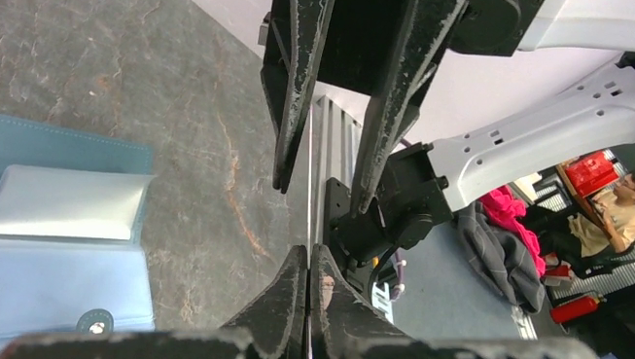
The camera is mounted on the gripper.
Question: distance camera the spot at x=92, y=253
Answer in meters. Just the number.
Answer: 0.28

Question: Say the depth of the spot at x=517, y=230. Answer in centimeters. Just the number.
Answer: 85

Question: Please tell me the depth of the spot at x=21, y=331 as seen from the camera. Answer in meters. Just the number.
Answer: 0.23

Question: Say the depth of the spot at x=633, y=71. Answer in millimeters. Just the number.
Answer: 376

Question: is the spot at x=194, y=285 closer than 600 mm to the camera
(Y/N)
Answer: Y

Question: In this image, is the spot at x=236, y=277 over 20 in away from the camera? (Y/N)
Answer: N

